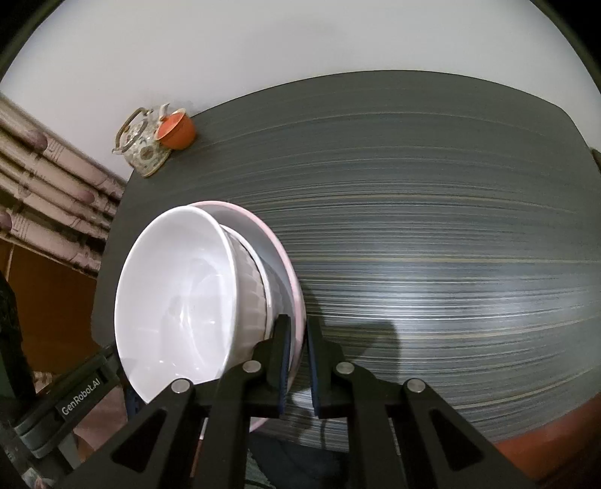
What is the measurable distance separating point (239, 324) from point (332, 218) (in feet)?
0.621

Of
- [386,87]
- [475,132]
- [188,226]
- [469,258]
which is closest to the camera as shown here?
[188,226]

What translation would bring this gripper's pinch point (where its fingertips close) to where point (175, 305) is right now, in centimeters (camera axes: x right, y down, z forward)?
(-9.7, -0.1, 3.5)

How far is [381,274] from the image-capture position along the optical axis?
0.222 metres

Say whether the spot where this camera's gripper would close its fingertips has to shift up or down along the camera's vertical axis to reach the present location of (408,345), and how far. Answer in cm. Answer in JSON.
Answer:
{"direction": "down", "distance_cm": 4.3}

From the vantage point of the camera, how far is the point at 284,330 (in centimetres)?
10.6

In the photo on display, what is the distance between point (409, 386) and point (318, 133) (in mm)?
331

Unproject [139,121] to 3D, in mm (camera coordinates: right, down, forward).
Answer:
(-376, -333, 387)

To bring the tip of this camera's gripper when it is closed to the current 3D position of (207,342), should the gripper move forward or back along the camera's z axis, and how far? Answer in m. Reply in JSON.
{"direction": "forward", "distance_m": 0.021}

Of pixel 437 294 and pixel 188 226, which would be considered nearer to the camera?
pixel 188 226

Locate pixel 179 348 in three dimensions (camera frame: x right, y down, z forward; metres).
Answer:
(-0.090, 0.067, 0.155)

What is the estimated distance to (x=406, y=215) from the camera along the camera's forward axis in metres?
0.229

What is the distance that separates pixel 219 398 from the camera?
61mm

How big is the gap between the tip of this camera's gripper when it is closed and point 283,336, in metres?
0.029

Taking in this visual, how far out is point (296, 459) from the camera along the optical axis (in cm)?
19.1

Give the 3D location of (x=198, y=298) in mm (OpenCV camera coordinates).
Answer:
(-73, 28, 161)

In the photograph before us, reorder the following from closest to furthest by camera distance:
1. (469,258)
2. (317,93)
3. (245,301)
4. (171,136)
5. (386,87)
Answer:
1. (245,301)
2. (469,258)
3. (386,87)
4. (317,93)
5. (171,136)

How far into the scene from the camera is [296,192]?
284mm

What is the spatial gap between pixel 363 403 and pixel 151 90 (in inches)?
26.46

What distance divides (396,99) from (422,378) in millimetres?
383

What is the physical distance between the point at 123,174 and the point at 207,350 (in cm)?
99.1

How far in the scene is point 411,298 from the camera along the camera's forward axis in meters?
0.203

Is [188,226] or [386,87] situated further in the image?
[386,87]

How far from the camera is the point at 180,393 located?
64 mm

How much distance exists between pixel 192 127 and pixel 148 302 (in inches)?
16.71

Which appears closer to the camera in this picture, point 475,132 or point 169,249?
point 169,249

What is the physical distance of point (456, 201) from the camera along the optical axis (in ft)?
0.699
